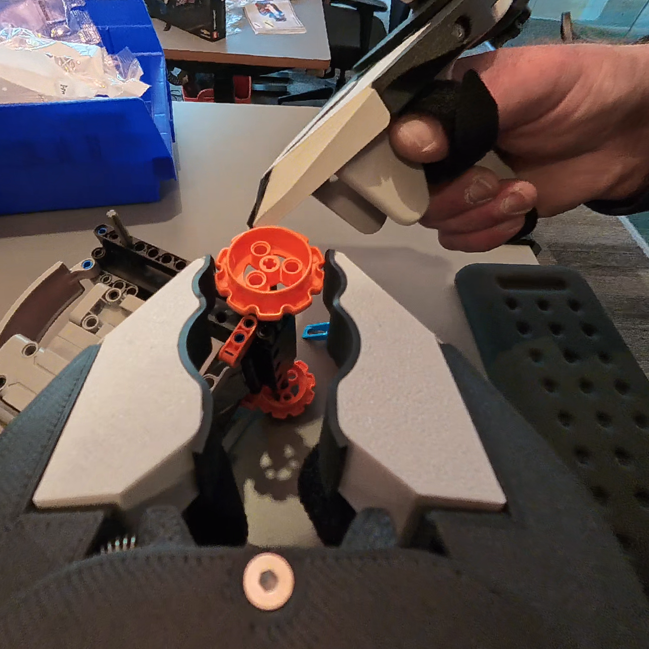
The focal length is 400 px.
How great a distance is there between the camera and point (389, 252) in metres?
0.357

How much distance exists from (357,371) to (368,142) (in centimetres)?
10.0

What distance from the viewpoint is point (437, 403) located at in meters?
0.082

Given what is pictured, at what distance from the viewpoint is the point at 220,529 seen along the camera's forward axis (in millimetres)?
211

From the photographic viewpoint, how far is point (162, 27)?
133.8 cm

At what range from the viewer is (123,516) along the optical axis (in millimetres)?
61

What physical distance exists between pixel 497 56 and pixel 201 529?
0.261m

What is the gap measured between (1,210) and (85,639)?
0.387 metres

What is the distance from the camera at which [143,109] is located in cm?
26.9

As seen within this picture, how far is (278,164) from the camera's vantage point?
15.0 cm

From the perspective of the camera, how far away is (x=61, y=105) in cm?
24.8

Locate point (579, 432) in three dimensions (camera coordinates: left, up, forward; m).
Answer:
(-0.146, -0.062, 0.265)

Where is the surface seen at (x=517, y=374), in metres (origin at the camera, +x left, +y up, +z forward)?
(-0.121, -0.031, 0.284)

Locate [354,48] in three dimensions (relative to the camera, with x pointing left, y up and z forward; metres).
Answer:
(-0.122, 1.238, 1.766)

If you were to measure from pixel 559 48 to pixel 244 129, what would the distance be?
33.4cm

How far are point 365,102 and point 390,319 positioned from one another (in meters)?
0.088

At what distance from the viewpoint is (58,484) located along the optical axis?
0.060 meters

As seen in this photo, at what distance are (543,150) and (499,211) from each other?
35 mm
